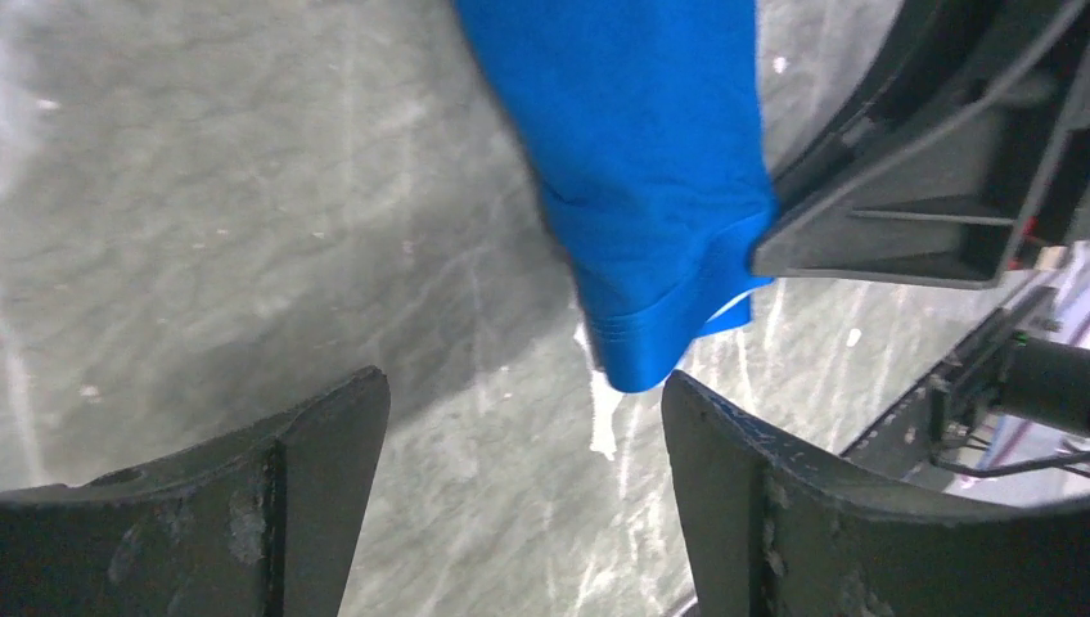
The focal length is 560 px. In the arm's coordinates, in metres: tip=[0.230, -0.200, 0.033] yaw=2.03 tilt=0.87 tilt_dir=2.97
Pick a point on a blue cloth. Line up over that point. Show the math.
Blue cloth: pixel (622, 77)
Going straight down, the gripper lands at: (477, 354)
Gap right in the image ≈ 0.030 m
Gap up in the image ≈ 0.078 m
Image right, in the arm's axes = (cos(yaw), sin(yaw)) = (cos(2.03), sin(2.03)) = (-0.443, 0.896)
Image up, in the arm's axes = (-sin(yaw), cos(yaw)) = (-0.896, -0.443)
Move = gap right * image right + gap up * image up = 0.030 * (-0.443, 0.896) + 0.078 * (-0.896, -0.443) = (-0.083, -0.008) m
Target = tip + move = (0.230, -0.200) + (-0.083, -0.008) = (0.147, -0.208) m
Length of the move = sqrt((-0.083)^2 + (-0.008)^2) = 0.083 m
Lined up to begin with (within 0.02 m)? 0.083 >= 0.02, so no
